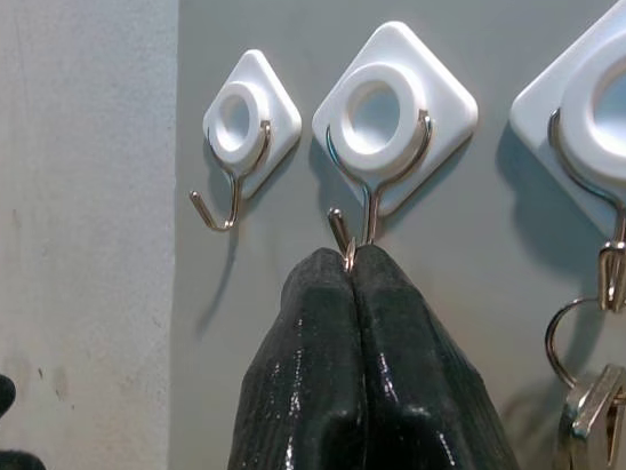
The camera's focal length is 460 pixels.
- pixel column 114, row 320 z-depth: 262 millimetres
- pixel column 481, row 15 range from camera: 107 millimetres
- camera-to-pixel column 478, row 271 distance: 111 millimetres
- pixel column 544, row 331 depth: 99 millimetres
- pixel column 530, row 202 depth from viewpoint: 102 millimetres
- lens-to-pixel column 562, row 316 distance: 97 millimetres
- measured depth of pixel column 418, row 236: 121 millimetres
